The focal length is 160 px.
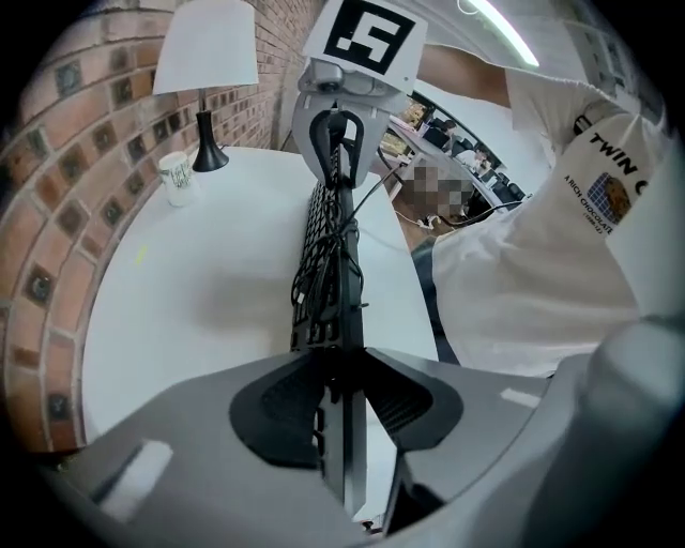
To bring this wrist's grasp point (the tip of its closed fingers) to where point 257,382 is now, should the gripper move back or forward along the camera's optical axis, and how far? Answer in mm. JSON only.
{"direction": "back", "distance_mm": 55}

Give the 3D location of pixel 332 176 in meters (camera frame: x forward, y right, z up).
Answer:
(0.199, -0.013, 0.128)

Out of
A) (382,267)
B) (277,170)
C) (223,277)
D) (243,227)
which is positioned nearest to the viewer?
(223,277)

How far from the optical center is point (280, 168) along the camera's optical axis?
36.5 centimetres

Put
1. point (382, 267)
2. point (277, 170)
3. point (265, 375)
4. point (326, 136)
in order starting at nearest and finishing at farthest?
point (265, 375) → point (326, 136) → point (382, 267) → point (277, 170)

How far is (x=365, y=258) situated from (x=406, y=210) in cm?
212.8

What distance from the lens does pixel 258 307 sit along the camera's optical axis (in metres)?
0.201

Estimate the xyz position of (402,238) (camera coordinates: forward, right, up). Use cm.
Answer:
(37.5, 14.9, 8.1)

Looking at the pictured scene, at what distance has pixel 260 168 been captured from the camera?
0.343 m

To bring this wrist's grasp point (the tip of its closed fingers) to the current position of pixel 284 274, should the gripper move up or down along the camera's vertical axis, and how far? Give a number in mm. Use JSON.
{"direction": "up", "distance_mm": 48}

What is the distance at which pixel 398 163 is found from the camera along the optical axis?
2.772 meters

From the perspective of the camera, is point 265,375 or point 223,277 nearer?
point 265,375

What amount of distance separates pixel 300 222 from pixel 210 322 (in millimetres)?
223

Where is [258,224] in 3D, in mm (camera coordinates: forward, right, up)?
(263, -148, 84)

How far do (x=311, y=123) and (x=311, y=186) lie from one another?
23.6 centimetres

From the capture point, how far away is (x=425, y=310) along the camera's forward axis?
0.291 meters

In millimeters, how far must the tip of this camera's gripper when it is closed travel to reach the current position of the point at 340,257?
73

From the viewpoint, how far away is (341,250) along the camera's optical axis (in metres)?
0.142

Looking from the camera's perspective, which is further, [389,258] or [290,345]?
[389,258]

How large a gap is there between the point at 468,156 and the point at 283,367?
4.022m

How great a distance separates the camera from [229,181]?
0.957ft

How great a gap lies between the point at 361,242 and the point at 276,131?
1.657 m

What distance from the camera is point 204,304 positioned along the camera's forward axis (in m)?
0.177

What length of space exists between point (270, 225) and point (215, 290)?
143 mm

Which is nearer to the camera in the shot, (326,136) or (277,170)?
(326,136)

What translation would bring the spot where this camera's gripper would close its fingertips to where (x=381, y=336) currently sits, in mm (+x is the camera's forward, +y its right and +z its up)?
(127, 54, -48)

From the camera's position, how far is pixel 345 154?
22.2 cm
